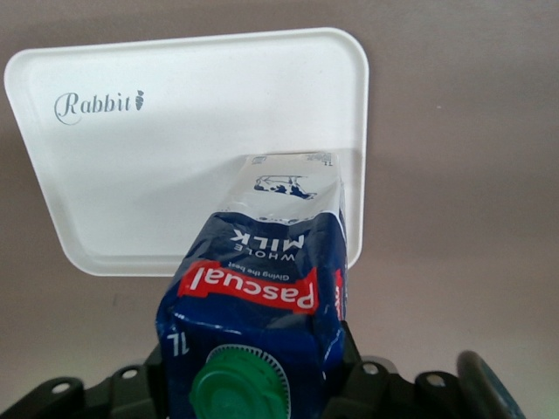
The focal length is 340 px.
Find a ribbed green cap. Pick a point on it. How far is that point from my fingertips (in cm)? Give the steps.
Where the fingertips would meet: at (259, 333), depth ≈ 16.4 cm
Ribbed green cap: at (238, 386), depth ≈ 10.2 cm
Forward = object depth − fingertip depth = 10.2 − 16.4 = -6.2 cm
Right of the fingertips ≈ -0.2 cm
Down from the fingertips ≈ -0.6 cm
Straight-line distance = √(forward² + right² + down²) = √((-6.2)² + (-0.2)² + (-0.6)²) = 6.2 cm
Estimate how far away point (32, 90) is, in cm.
28.0
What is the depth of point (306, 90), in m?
0.261
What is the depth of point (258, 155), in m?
0.282
